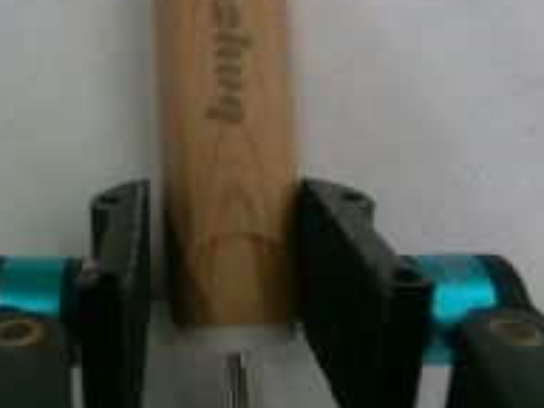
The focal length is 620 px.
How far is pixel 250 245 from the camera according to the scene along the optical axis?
0.086 m

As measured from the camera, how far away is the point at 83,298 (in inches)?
2.52

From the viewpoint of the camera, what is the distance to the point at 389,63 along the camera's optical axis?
123 mm

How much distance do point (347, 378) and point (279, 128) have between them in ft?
0.116

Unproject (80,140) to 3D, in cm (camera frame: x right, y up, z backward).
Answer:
(-3.6, 1.2, -11.3)

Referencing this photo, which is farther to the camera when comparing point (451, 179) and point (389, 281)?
point (451, 179)

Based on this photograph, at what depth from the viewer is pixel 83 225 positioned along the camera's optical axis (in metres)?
0.110

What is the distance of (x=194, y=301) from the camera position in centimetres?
8.5

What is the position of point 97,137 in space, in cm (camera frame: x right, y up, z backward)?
(-3.3, 1.3, -11.3)

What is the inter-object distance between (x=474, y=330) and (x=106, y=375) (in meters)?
0.039

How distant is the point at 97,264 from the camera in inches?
2.69

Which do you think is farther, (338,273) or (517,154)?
(517,154)

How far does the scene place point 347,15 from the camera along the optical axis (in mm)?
124

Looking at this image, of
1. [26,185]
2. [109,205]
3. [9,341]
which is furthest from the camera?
[26,185]

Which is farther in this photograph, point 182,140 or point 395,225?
point 395,225

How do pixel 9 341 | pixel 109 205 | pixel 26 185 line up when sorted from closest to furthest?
pixel 9 341
pixel 109 205
pixel 26 185

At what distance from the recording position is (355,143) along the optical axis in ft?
0.390

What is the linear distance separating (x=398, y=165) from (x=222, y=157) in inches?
1.71

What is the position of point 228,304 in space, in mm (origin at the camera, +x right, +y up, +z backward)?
(-6, -14, -84)

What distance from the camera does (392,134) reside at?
0.394 feet

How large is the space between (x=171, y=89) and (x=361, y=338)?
0.145 ft

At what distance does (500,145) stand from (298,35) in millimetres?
42

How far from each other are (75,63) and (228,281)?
59 mm
